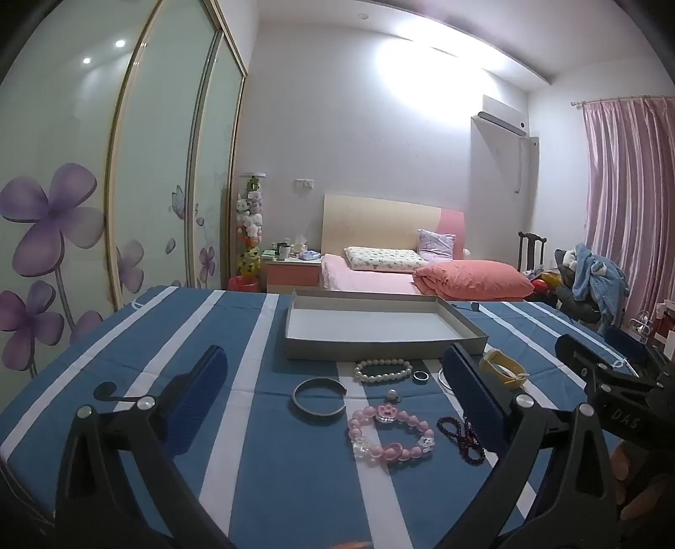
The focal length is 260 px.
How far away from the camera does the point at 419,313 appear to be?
21.43 inches

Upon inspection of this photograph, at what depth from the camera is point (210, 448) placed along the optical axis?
0.179 m

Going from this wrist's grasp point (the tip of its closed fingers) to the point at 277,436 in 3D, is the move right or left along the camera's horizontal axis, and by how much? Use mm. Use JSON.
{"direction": "left", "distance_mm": 58}

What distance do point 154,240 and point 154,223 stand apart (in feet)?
0.277

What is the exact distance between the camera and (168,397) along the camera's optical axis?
0.063 metres

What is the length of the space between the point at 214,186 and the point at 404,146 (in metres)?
1.816

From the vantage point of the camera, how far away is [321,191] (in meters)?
2.335

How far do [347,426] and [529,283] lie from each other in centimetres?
165.0

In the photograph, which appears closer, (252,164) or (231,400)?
(231,400)

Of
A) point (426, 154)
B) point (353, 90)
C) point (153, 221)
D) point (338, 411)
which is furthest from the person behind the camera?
point (426, 154)

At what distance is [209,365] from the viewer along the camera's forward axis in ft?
0.282

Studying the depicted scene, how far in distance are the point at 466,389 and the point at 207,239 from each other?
1.995m

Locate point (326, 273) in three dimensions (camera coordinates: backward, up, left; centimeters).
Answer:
(-196.8, 1.6, 8.2)

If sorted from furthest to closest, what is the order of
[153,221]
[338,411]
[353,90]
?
1. [353,90]
2. [153,221]
3. [338,411]

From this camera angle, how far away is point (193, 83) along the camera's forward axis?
3.483 ft

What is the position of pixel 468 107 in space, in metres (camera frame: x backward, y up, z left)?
(-2.229, 1.927, -1.512)

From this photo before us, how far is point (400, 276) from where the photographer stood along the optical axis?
1969 mm

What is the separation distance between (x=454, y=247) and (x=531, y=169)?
1716 millimetres

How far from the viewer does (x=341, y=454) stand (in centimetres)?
19.8

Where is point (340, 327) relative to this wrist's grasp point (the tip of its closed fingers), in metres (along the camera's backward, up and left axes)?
(-0.326, -0.058, -0.006)

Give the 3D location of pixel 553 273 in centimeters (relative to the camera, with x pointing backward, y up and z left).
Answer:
(-185.5, 2.4, -208.3)

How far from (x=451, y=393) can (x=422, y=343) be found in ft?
0.295

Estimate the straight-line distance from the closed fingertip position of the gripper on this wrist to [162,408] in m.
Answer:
0.090

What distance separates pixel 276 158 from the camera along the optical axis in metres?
2.203

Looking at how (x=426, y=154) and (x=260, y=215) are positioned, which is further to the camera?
(x=426, y=154)

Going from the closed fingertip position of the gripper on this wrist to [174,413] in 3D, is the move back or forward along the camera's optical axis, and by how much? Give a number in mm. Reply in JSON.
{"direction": "back", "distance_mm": 71}
